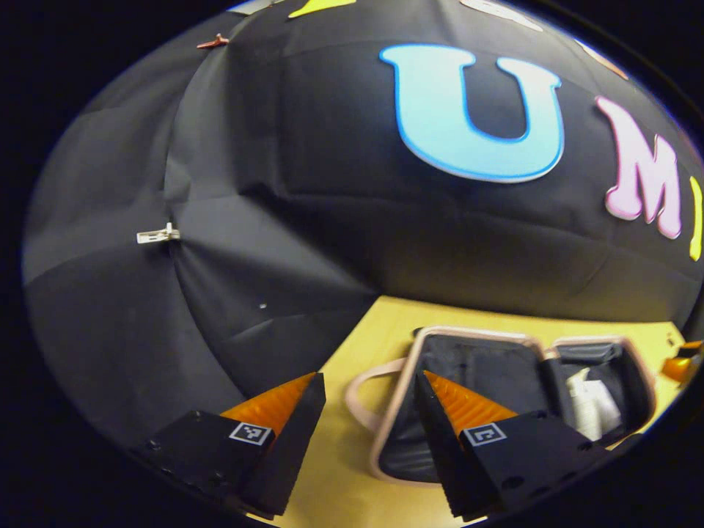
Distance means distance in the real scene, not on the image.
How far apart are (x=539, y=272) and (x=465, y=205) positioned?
0.739 ft

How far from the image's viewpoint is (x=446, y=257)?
436 mm

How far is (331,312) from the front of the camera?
614 millimetres

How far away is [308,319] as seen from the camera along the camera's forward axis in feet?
1.978

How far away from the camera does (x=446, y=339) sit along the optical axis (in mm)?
357

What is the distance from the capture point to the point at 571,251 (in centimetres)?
29.8

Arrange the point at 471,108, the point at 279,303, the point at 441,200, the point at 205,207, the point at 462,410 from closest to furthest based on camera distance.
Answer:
the point at 462,410 → the point at 471,108 → the point at 441,200 → the point at 205,207 → the point at 279,303

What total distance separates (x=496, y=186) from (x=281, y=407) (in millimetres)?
402

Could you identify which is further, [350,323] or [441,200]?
[350,323]

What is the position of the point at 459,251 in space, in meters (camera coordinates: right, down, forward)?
(0.204, -0.029, 0.413)

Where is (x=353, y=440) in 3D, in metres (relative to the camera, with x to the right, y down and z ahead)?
(-0.005, 0.254, 0.218)

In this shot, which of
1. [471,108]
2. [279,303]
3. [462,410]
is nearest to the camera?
[462,410]

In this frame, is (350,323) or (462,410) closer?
(462,410)

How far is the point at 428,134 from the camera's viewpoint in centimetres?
29.4

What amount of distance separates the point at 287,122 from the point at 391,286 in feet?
1.566

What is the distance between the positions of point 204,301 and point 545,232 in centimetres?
76.4

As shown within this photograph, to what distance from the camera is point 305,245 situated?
528 millimetres

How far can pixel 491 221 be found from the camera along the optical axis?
345 mm

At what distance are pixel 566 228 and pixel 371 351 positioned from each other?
44.9 centimetres

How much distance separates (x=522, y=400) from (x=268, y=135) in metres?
0.683

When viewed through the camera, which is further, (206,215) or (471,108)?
(206,215)

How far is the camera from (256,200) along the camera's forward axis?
48.6 centimetres

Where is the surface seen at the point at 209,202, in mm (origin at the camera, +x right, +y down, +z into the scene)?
(-334, -161, 457)
